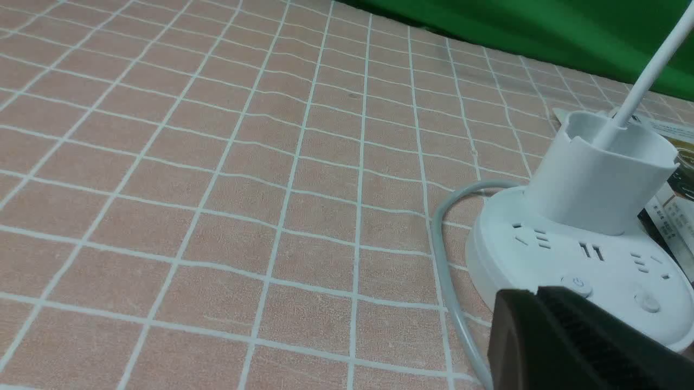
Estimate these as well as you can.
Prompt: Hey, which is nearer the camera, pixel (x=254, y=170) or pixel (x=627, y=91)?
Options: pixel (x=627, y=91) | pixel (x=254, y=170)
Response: pixel (x=254, y=170)

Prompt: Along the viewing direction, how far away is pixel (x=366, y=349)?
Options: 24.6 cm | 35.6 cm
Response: 24.6 cm

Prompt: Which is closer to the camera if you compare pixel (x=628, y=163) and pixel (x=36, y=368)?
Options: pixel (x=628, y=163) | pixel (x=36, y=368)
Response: pixel (x=36, y=368)

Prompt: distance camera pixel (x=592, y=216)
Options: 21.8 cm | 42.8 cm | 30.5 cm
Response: 30.5 cm

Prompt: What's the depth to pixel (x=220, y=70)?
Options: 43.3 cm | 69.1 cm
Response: 43.3 cm

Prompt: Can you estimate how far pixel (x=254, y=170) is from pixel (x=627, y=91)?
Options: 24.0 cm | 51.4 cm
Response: 51.4 cm

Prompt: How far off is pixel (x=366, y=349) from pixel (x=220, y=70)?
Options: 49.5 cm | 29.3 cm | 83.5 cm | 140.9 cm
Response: 29.3 cm

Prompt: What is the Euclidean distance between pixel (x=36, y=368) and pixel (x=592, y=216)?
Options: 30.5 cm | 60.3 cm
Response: 30.5 cm

